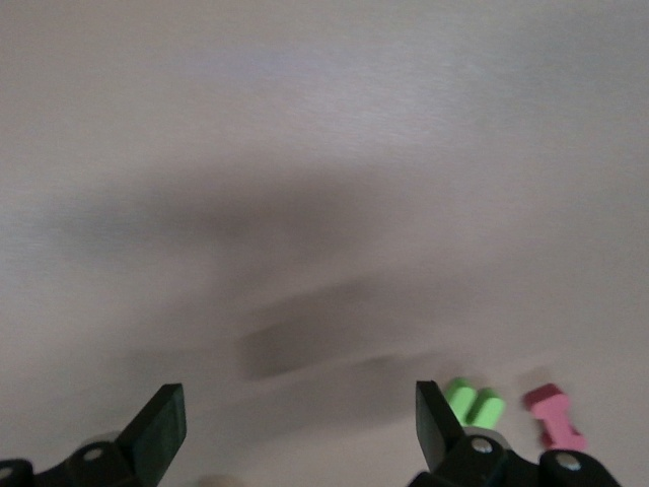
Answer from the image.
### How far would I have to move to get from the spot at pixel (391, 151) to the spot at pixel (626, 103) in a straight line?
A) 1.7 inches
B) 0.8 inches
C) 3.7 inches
C)

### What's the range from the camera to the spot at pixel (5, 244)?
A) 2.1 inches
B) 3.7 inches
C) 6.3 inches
C)

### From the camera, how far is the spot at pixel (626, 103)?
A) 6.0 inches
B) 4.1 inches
A)

